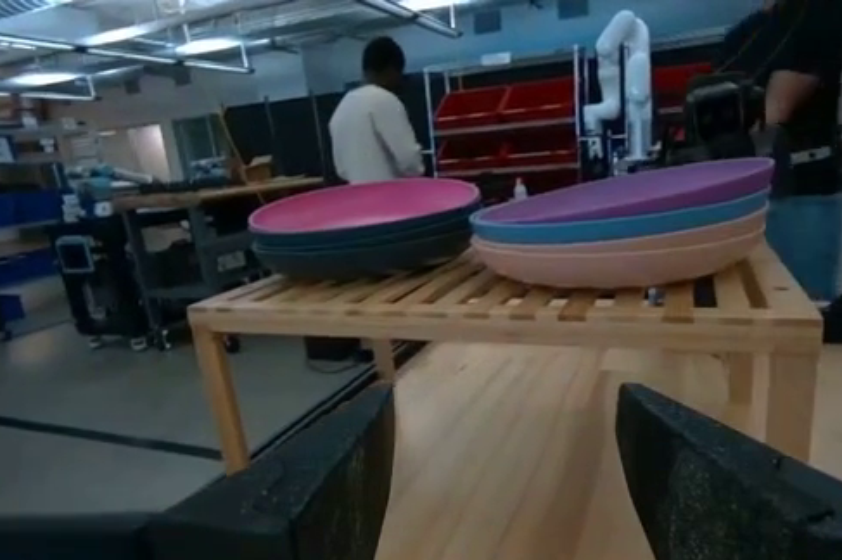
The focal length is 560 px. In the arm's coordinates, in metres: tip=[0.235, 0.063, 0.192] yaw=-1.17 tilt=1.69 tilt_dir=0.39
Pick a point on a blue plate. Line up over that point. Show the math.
Blue plate: at (694, 216)
Where the gripper would land: below the picture
Gap right in the picture ≈ 0.117 m
Gap up in the picture ≈ 0.209 m
Picture right, in the arm's axes = (cos(yaw), sin(yaw)) = (cos(-1.17), sin(-1.17)) = (0.390, -0.921)
Picture up, in the arm's axes = (-sin(yaw), cos(yaw)) = (0.921, 0.390)
Move = gap right × picture right + gap up × picture up = 0.117 × (0.390, -0.921) + 0.209 × (0.921, 0.390) = (0.238, -0.026) m
Target = tip + move = (0.235, 0.063) + (0.238, -0.026) = (0.473, 0.037) m
Distance to move = √(0.238² + (-0.026)²) = 0.239 m
Already lined up (within 0.02 m)? 0.239 ≥ 0.02, so no
